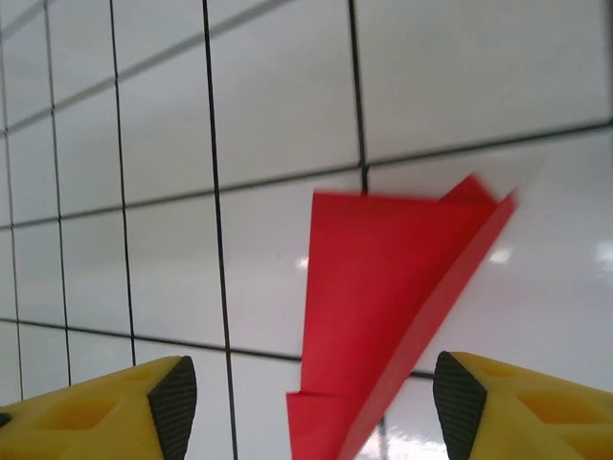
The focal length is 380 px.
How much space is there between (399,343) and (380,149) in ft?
0.29

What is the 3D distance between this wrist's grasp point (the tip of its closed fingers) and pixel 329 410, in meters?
0.10

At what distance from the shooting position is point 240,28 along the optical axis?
8.81 inches

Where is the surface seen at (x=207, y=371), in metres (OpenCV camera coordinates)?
(-0.065, 0.090, 0.247)

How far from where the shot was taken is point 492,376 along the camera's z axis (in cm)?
7.5

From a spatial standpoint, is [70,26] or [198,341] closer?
[198,341]

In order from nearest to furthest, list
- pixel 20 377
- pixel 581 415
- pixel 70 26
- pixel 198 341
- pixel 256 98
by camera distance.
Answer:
1. pixel 581 415
2. pixel 256 98
3. pixel 198 341
4. pixel 70 26
5. pixel 20 377

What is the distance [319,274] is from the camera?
0.613 ft

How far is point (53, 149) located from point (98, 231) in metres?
0.10

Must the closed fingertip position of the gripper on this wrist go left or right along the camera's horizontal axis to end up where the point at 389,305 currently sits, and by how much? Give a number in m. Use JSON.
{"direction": "right", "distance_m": 0.035}

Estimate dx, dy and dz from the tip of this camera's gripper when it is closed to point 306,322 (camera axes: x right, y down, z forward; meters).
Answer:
(-0.002, 0.010, 0.096)

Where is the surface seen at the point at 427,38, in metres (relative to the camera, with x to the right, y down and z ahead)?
(0.054, -0.087, 0.168)

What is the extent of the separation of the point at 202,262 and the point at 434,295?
149 mm

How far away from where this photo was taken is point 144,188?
27.7 cm

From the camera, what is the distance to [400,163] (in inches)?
6.92

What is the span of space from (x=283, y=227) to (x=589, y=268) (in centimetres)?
13.9

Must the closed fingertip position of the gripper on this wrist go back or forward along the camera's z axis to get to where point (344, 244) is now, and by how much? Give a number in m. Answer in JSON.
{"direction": "forward", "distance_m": 0.087}

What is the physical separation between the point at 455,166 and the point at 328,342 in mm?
100

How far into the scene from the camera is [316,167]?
199mm

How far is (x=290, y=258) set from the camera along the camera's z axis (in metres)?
0.21

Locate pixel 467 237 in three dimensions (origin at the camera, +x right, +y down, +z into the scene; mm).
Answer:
(65, 1, 153)

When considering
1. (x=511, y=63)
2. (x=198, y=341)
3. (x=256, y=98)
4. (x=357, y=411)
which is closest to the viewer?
(x=511, y=63)

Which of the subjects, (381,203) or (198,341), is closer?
(381,203)

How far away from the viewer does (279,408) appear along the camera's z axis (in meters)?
0.22

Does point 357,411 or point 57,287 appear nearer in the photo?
point 357,411

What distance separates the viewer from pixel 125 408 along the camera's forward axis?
65 mm

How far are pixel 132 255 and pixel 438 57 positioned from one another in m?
0.24
